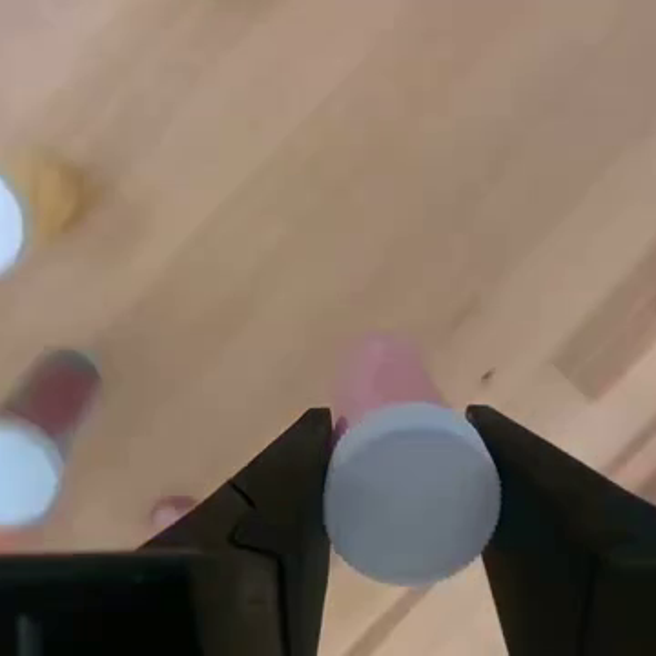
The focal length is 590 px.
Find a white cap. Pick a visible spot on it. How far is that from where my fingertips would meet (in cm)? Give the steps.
Where the fingertips would meet: at (396, 437), depth: about 11.0 cm
White cap: at (414, 483), depth: about 8.3 cm
Ahead = object depth - fingertip depth = 8.3 - 11.0 = -2.7 cm
Right of the fingertips: about 0.0 cm
Down from the fingertips: about 0.2 cm
Straight-line distance = sqrt(ahead^2 + right^2 + down^2) = sqrt((-2.7)^2 + 0.0^2 + 0.2^2) = 2.7 cm
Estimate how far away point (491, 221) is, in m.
0.206
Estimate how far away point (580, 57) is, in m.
0.194
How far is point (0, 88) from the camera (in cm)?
16.6
